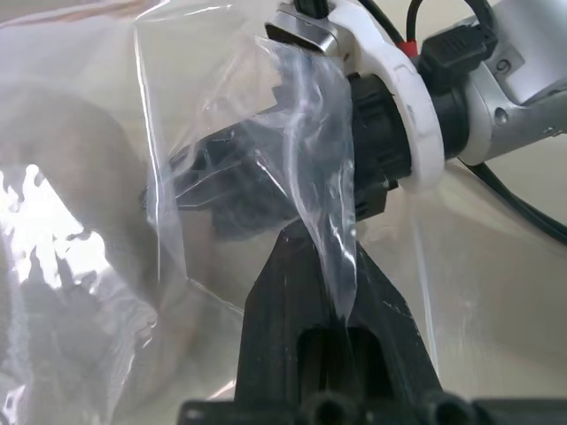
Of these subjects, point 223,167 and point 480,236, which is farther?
point 480,236

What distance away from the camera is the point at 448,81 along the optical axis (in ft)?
0.409

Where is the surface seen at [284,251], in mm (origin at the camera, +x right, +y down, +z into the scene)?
(0, 8, 74)

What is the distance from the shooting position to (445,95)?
12.8 cm

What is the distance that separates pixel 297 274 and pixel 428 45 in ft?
0.343

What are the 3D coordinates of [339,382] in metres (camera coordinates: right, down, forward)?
(0.010, 0.030, 0.061)

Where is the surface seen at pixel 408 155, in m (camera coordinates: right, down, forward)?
(0.047, -0.022, 0.130)

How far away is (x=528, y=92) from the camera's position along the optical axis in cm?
12.2

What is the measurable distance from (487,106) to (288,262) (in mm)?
103

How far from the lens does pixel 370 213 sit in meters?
0.141

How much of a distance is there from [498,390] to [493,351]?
0.058ft

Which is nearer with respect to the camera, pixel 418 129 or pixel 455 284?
pixel 418 129

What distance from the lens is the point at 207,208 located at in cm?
12.5

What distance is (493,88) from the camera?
0.409ft

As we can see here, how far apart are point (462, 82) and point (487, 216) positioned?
113 millimetres

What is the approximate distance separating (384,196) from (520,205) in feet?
0.423

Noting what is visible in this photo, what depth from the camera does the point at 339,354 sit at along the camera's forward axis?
0.202 feet

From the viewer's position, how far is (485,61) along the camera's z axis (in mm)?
125

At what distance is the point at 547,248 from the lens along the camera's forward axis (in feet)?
0.663
